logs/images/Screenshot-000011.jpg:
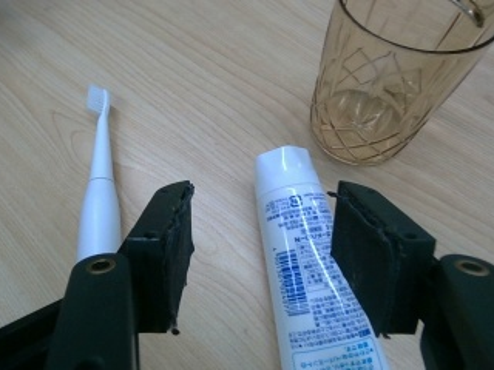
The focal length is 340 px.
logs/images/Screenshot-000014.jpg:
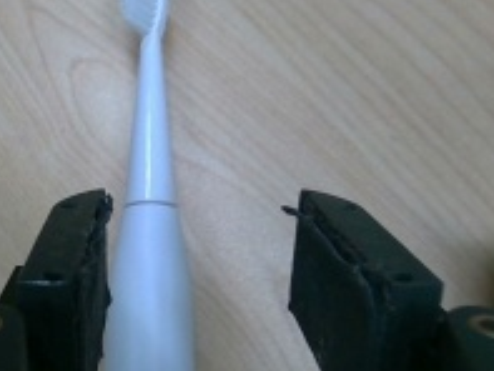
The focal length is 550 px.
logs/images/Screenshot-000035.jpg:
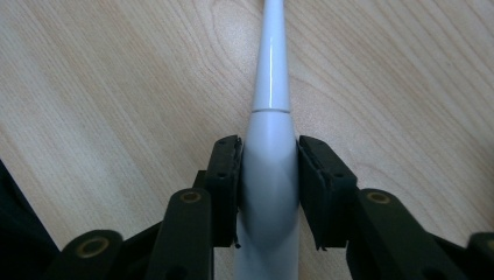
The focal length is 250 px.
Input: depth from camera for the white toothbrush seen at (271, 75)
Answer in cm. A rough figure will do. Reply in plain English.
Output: It's roughly 9 cm from the lens.
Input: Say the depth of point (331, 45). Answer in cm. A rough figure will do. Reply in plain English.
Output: That's 11 cm.
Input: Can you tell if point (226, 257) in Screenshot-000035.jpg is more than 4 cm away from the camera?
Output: yes
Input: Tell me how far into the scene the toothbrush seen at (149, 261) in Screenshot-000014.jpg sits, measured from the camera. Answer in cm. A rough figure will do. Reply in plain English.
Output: It's 15 cm away.
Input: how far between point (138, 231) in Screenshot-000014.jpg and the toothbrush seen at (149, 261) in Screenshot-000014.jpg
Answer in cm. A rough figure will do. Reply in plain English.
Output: Around 1 cm, point to point.
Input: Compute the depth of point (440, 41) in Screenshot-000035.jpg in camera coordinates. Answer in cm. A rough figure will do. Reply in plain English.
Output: 11 cm or so.
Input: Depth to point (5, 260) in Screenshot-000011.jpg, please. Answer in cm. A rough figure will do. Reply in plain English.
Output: The depth is 20 cm.
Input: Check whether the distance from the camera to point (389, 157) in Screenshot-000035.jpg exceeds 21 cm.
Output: no
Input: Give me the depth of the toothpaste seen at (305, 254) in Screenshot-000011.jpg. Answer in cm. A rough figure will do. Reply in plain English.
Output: Looks like 17 cm.
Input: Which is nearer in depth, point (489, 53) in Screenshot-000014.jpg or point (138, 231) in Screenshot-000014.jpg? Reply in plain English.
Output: Point (138, 231) in Screenshot-000014.jpg, it seems.
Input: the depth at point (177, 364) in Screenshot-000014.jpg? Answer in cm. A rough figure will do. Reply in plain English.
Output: Close to 14 cm.
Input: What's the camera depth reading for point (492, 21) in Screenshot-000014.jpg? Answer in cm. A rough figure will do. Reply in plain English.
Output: Approximately 20 cm.
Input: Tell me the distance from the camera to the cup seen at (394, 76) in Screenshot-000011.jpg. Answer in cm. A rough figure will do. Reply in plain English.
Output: 16 cm.
